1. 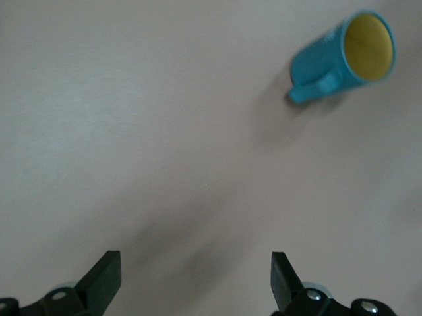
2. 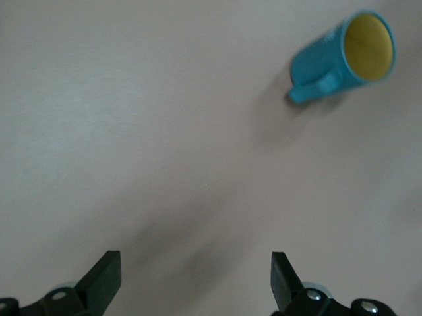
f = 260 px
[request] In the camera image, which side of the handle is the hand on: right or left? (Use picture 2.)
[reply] left
